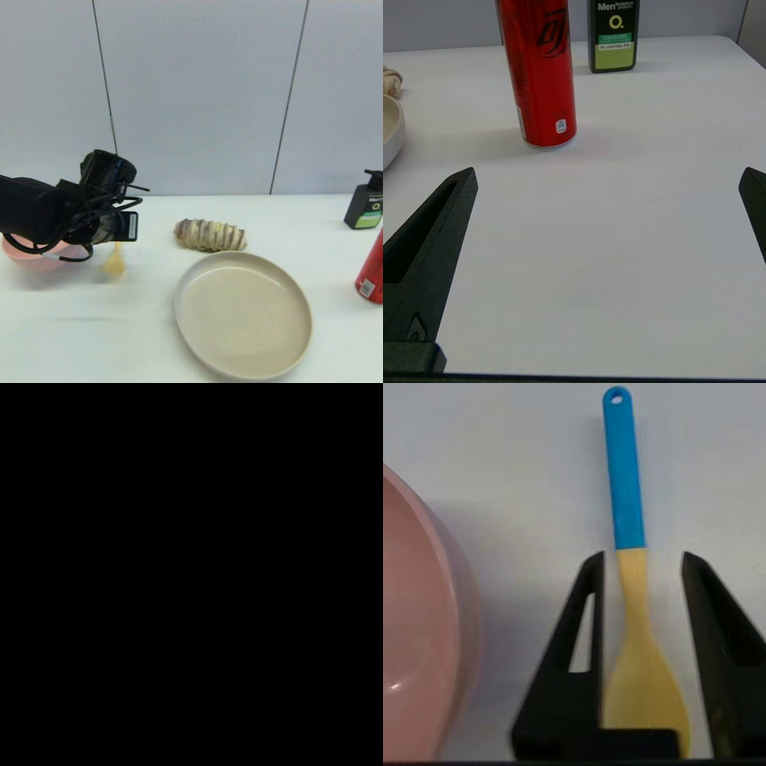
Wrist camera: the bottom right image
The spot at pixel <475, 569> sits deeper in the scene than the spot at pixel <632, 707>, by 1.6 in.
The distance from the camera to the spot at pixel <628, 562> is 5.9 in.
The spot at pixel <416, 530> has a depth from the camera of 6.3 in.
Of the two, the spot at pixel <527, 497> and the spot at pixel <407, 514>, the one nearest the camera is the spot at pixel <407, 514>.
